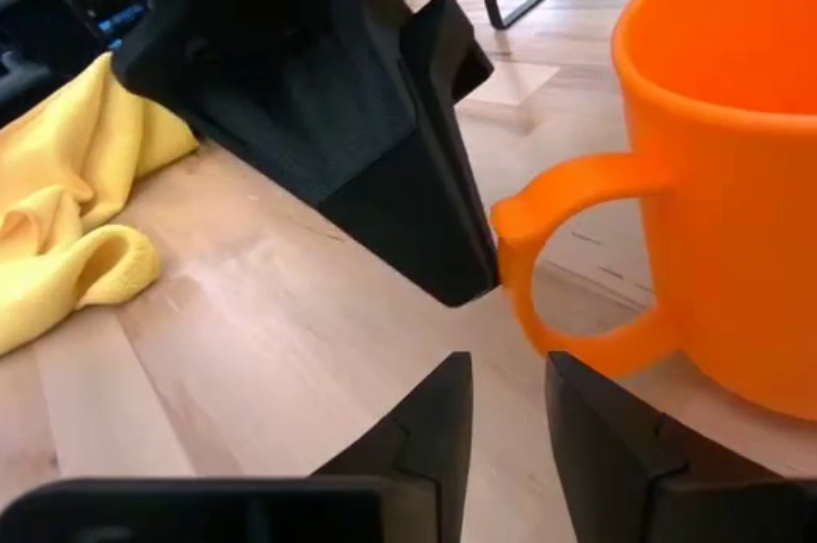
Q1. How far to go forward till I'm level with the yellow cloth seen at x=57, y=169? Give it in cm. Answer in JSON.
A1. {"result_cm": 27.9}

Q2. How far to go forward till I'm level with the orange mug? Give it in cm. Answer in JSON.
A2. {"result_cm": 4.8}

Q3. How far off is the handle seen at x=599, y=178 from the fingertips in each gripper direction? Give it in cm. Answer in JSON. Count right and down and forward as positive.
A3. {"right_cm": 1.5, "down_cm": -4.0, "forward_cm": 0.4}

